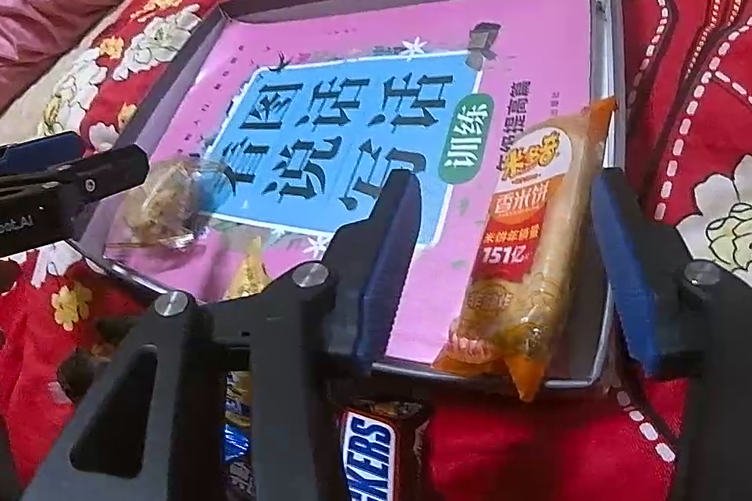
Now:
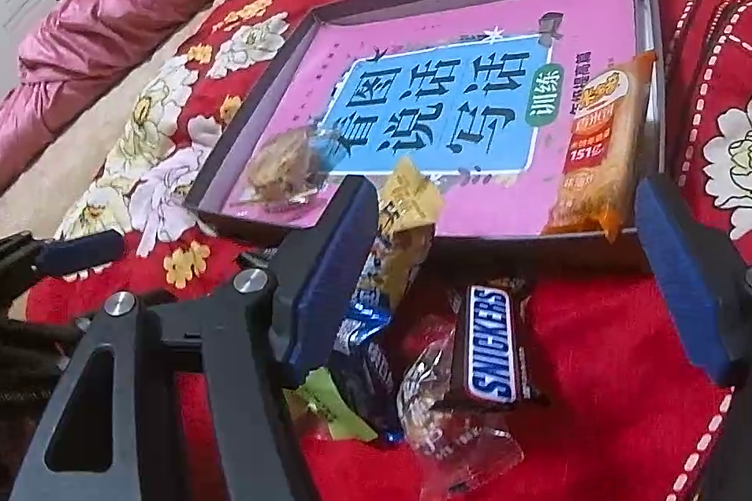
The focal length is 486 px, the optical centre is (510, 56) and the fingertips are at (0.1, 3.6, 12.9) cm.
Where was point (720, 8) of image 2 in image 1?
[704, 31]
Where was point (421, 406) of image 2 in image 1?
out of view
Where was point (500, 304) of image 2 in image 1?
[382, 445]
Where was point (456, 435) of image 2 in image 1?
out of view
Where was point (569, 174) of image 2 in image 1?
[479, 284]
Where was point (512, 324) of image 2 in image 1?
[396, 475]
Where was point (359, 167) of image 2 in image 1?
[242, 213]
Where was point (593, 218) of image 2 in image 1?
[506, 363]
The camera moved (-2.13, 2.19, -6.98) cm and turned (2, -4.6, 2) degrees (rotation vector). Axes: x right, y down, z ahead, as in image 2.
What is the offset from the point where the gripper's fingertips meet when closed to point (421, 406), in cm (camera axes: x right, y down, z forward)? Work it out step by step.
In image 1: out of view, so can't triangulate
Depth: about 14.4 cm
Right of the camera: about -3.3 cm
Down from the camera: about 13.0 cm
Offset = (right, down, depth) - fingertips = (-3.3, 13.0, 14.4) - (0.1, 3.6, 12.9) = (-3.4, 9.4, 1.5) cm
Between the fingers? no
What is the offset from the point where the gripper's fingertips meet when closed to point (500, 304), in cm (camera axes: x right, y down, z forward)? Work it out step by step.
In image 1: (382, 445)
Lens distortion: too large to triangulate
Depth: about 17.5 cm
Right of the camera: about -0.4 cm
Down from the camera: about 9.9 cm
Offset = (right, down, depth) - fingertips = (-0.4, 9.9, 17.5) - (0.1, 3.6, 12.9) = (-0.5, 6.3, 4.6) cm
Between the fingers? no
